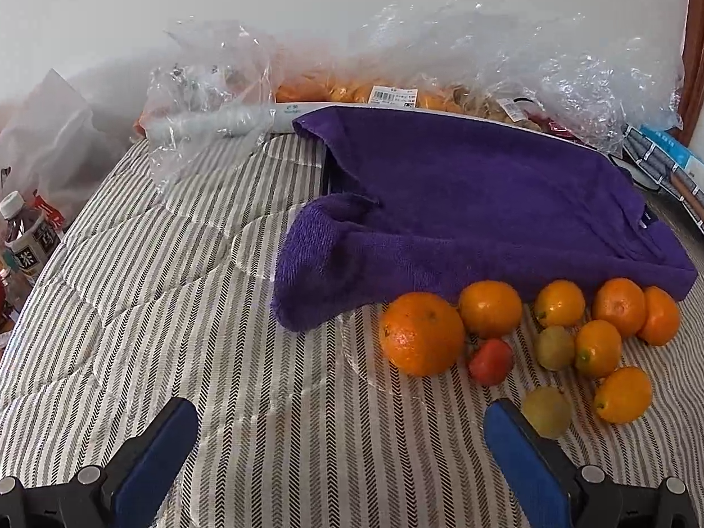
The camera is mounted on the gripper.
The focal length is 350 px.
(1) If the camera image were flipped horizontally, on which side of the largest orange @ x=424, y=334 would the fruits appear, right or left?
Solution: Left.
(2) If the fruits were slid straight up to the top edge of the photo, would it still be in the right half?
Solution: Yes.
